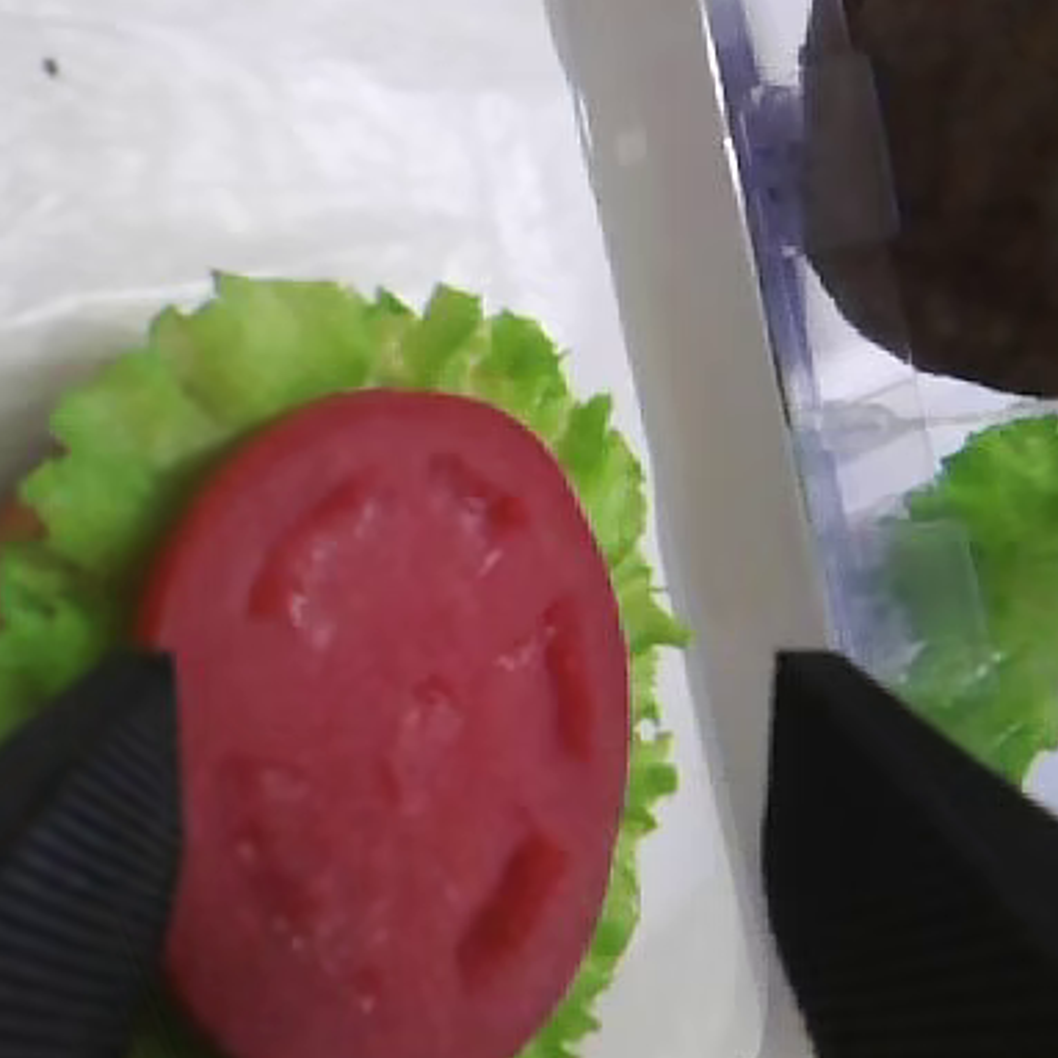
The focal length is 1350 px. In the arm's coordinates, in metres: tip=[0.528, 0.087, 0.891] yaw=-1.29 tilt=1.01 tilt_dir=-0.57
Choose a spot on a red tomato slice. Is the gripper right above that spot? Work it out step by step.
Red tomato slice: at (401, 747)
Going straight down, the gripper lands at: (235, 746)
Error right in the picture ~ 0.025 m
Error up in the picture ~ -0.001 m
Picture right, in the arm's axes = (cos(yaw), sin(yaw)) = (cos(-1.29), sin(-1.29)) = (0.277, -0.961)
Picture up, in the arm's axes = (-sin(yaw), cos(yaw)) = (0.961, 0.277)
Move = error right * picture right + error up * picture up = 0.025 * (0.277, -0.961) + (-0.001) * (0.961, 0.277) = (0.006, -0.024) m
Target = tip + move = (0.528, 0.087) + (0.006, -0.024) = (0.534, 0.063) m
Length of the move = sqrt(0.006**2 + (-0.024)**2) = 0.025 m
Lined up (within 0.02 m)? 0.025 >= 0.02, so no
